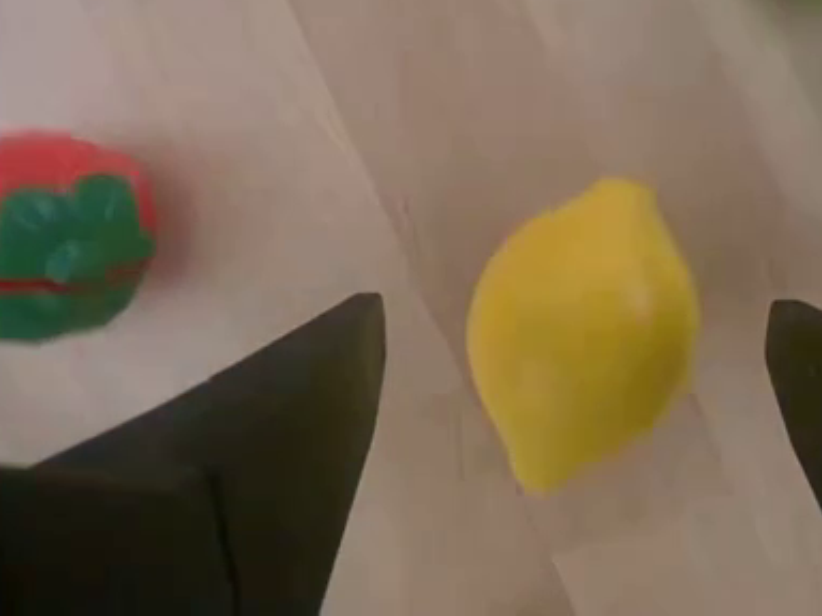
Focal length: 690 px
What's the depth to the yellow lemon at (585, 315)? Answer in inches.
4.5 inches

